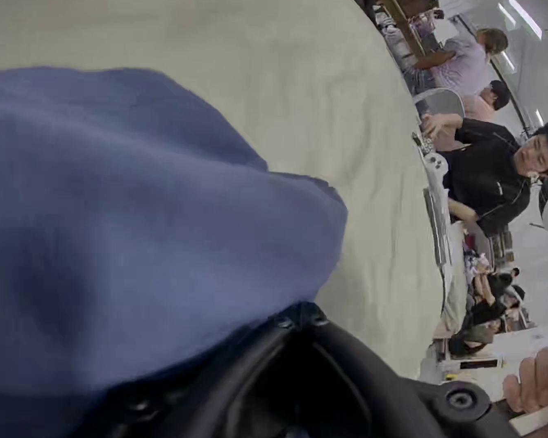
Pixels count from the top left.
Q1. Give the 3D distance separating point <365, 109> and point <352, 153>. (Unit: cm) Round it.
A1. About 10 cm.

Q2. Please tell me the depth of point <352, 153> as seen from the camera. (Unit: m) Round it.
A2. About 0.20 m.

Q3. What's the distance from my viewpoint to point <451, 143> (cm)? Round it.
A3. About 89 cm.

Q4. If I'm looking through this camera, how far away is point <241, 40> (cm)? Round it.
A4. About 12 cm.

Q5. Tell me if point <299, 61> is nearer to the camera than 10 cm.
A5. No.

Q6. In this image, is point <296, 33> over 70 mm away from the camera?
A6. Yes.

